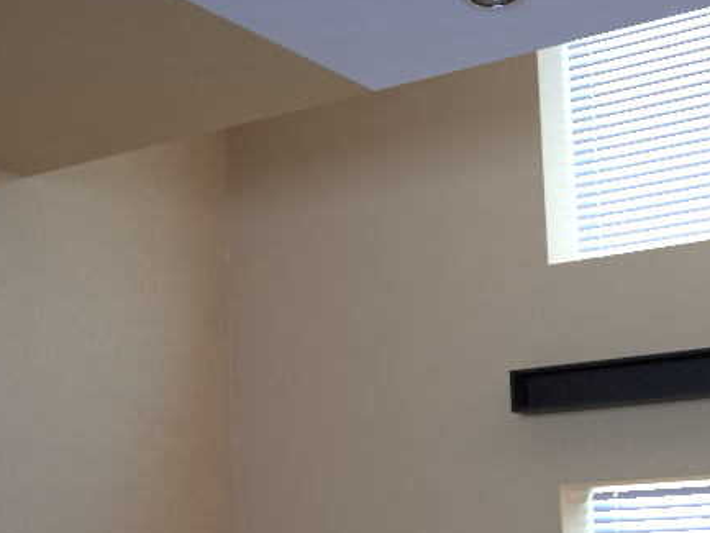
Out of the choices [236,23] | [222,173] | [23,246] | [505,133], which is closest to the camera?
[236,23]

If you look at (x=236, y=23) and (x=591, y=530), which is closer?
(x=236, y=23)

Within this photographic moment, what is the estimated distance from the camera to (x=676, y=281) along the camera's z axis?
720cm

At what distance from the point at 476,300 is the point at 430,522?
1210mm

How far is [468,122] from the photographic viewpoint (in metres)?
8.00

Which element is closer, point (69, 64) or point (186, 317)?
point (69, 64)

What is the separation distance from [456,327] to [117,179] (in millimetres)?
2026

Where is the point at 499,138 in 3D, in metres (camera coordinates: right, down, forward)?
(0.77, -0.68, 7.87)

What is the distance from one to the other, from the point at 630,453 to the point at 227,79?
9.05ft

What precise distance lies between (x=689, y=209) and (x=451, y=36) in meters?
2.38

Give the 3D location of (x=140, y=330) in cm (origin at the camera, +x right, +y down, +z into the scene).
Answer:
(-118, 35, 798)

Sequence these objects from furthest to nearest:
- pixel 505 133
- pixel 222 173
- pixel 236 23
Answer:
pixel 222 173 > pixel 505 133 > pixel 236 23

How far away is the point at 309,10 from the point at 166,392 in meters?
3.26

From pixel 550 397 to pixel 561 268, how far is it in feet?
2.21

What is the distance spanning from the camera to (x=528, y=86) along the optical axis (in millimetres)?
7830

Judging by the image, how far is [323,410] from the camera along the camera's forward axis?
26.9 feet

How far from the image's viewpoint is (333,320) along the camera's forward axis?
325 inches

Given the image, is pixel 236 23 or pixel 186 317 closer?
pixel 236 23

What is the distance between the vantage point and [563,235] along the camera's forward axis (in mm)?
7807

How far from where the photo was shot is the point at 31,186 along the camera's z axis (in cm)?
745

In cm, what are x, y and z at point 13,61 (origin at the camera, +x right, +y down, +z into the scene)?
(-135, -81, 581)

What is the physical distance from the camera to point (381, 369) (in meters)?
8.05

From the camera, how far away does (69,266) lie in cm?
759
